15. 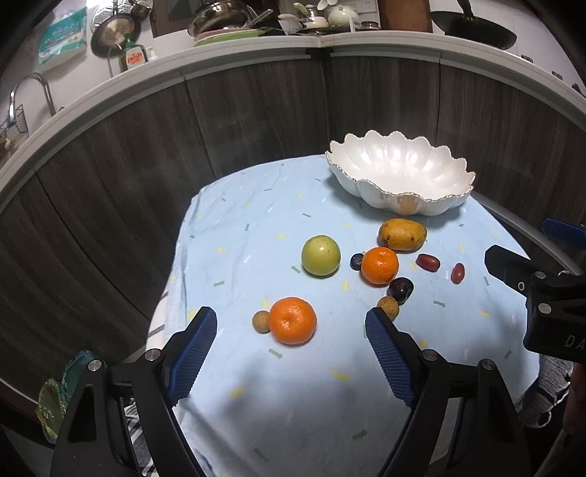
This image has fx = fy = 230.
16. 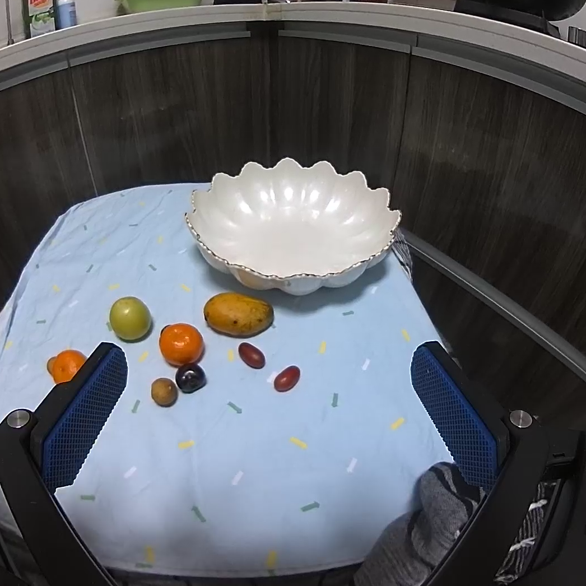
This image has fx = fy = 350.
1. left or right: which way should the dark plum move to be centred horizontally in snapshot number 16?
Right
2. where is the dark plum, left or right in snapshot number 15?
Right
